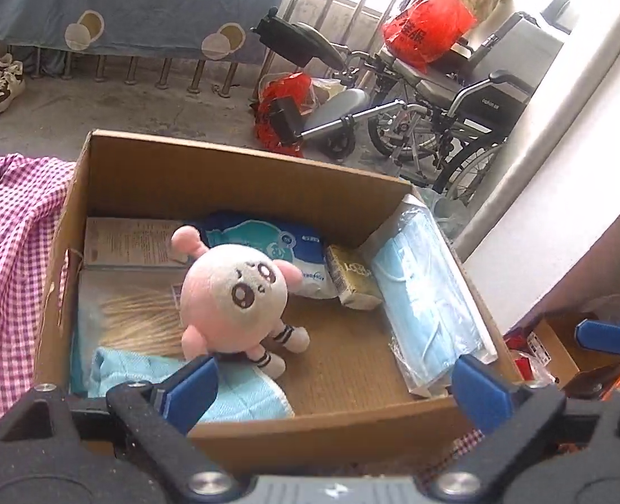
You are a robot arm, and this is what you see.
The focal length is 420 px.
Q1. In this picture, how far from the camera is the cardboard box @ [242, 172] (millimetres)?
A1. Close to 428 mm.

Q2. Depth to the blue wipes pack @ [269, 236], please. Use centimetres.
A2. 45.0 cm.

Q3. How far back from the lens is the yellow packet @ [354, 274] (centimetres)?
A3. I'd estimate 46.8 cm.

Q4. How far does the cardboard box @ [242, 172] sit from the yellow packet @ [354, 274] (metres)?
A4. The distance is about 0.166 m.

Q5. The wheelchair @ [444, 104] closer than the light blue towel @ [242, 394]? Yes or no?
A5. no

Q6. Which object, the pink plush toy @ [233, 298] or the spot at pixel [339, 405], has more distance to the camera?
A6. The spot at pixel [339, 405] is deeper.

